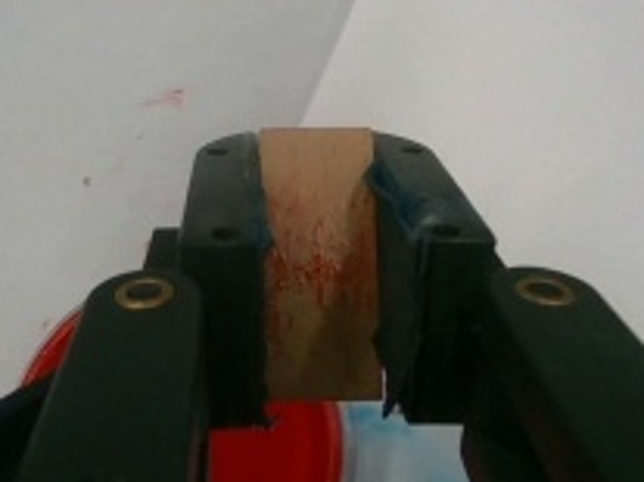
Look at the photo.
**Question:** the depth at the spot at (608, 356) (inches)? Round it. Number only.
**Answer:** 3

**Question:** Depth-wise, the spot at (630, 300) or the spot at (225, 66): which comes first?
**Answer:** spot at (630, 300)

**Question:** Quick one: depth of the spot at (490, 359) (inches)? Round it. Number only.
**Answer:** 3

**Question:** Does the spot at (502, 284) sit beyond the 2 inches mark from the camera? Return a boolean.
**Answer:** true

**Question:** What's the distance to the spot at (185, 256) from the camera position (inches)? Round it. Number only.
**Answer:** 3

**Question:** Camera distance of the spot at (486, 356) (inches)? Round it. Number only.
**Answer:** 3

